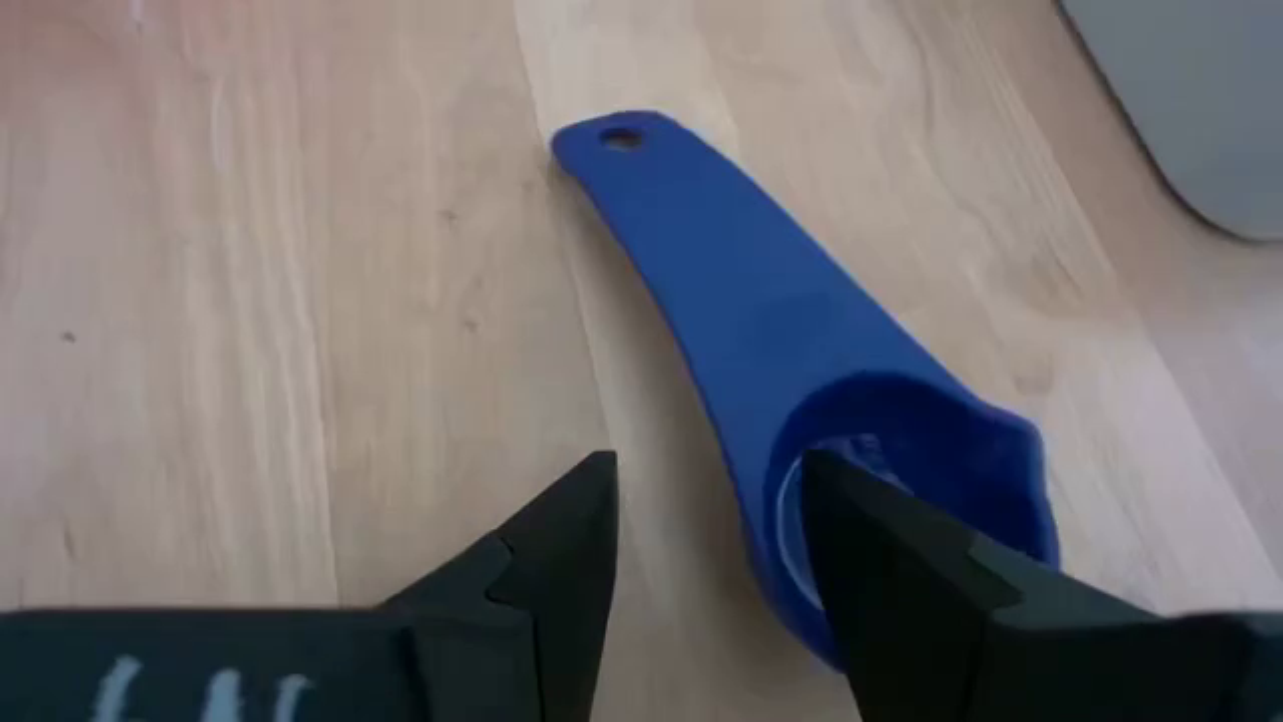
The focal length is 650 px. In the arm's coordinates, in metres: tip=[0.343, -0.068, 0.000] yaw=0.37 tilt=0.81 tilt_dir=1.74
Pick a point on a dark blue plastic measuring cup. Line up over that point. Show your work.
Dark blue plastic measuring cup: at (842, 434)
Spot straight below the gripper: (693, 488)
Error right in the picture ≈ 0.026 m
Error up in the picture ≈ 0.009 m
Picture right, in the arm's axes = (cos(yaw), sin(yaw)) = (cos(0.37), sin(0.37)) = (0.932, 0.362)
Picture up, in the arm's axes = (-sin(yaw), cos(yaw)) = (-0.362, 0.932)
Move = error right · picture right + error up · picture up = 0.026 · (0.932, 0.362) + 0.009 · (-0.362, 0.932) = (0.021, 0.018) m
Target = tip + move = (0.343, -0.068) + (0.021, 0.018) = (0.364, -0.050) m
Distance to move = √(0.021² + 0.018²) = 0.028 m
Already lined up (within 0.02 m)? 0.028 ≥ 0.02, so no
